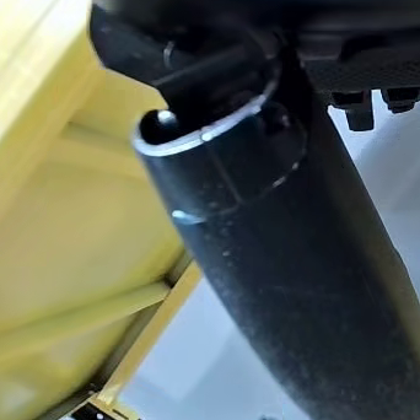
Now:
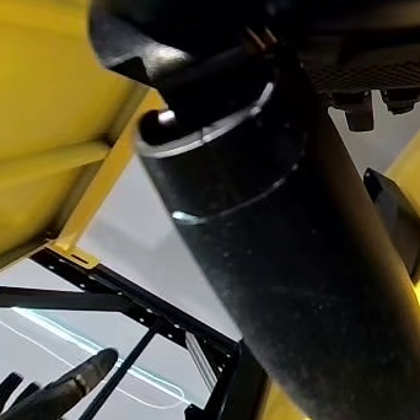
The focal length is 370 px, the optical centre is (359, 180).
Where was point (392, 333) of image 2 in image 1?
on the gripper
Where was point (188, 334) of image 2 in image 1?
out of view
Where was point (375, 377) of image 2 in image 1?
on the gripper
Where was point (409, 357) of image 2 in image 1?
on the gripper
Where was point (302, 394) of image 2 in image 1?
on the gripper
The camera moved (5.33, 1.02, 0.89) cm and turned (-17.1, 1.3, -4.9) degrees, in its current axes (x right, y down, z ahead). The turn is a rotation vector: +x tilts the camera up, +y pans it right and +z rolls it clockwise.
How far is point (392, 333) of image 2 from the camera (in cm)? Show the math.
Match in image 1: it moves with the camera, so can't triangulate
Estimated depth ≈ 7.6 cm
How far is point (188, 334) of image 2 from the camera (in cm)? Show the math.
Match in image 1: out of view, so can't triangulate
Estimated depth ≈ 58.7 cm
